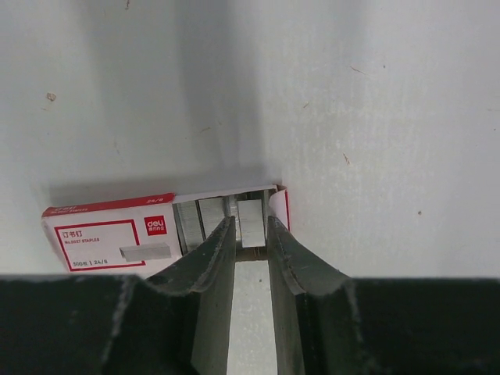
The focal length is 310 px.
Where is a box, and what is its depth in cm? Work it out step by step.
Location: (137, 236)
Opposite edges: (53, 248), (288, 219)
Apparent size = sqrt((288 - 53)^2 + (248 - 219)^2) = 237 px
Real size: about 12.5 cm
Distance = focal length * real size / apparent size = 310 * 12.5 / 237 = 16.4 cm
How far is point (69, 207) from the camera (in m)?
0.162
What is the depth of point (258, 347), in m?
0.201
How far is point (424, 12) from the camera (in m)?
0.128
